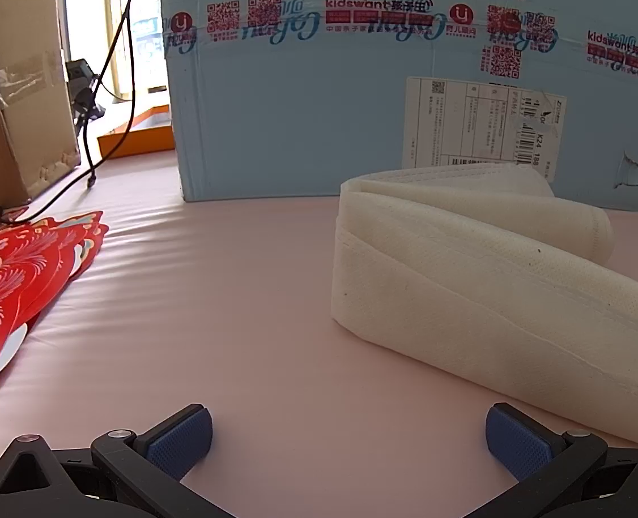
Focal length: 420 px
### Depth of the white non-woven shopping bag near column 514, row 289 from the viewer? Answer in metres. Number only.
0.137

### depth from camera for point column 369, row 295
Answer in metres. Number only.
0.172

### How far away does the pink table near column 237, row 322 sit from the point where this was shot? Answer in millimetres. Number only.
206

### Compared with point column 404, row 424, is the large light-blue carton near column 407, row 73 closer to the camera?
No.

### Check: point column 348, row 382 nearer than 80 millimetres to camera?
No.

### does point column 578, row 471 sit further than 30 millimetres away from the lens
Yes.

